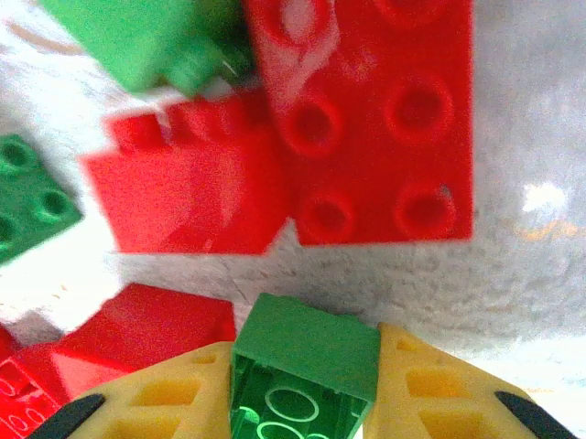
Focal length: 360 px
(1) What is the distance between the camera and the point at (556, 350)? Answer in cm.
Solution: Approximately 8.5 cm.
(2) distance from camera to the point at (325, 283)? Answer in cm.
Solution: Approximately 9.7 cm.
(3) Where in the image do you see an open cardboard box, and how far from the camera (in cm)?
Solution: Not visible.
(4) Does the photo show a green brick? Return a boolean.
Solution: True
(5) Locate a red block with one point.
Solution: (192, 192)
